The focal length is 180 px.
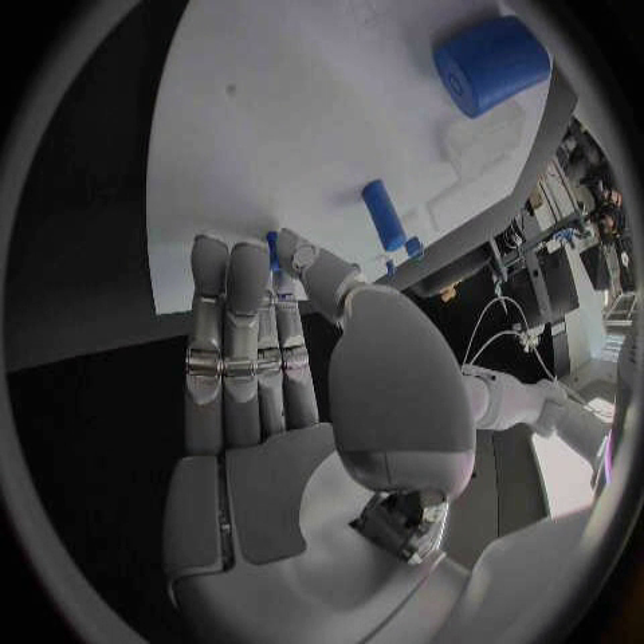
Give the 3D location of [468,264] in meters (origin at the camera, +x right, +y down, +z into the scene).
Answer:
(1.182, -0.349, 1.081)

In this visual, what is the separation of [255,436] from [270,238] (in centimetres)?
9.8

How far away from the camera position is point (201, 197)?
70mm

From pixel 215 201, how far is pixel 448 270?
162.2cm

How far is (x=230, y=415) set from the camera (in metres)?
0.08

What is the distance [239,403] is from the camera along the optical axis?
81mm

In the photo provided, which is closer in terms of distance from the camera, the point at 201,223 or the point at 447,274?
the point at 201,223

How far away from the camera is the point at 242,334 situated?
0.09 meters

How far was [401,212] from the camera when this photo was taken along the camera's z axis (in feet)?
0.54

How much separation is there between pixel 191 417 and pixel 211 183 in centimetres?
8.7

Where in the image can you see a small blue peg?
(274,250)

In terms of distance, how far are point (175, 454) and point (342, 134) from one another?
13.07 inches

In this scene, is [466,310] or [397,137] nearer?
[397,137]

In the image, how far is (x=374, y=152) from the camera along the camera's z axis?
8.3cm

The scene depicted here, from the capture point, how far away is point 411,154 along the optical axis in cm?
9.2

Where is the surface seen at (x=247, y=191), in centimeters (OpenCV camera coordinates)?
(-3.5, -5.3, 7.9)

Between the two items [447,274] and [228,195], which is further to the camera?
[447,274]

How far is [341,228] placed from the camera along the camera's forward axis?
0.15m
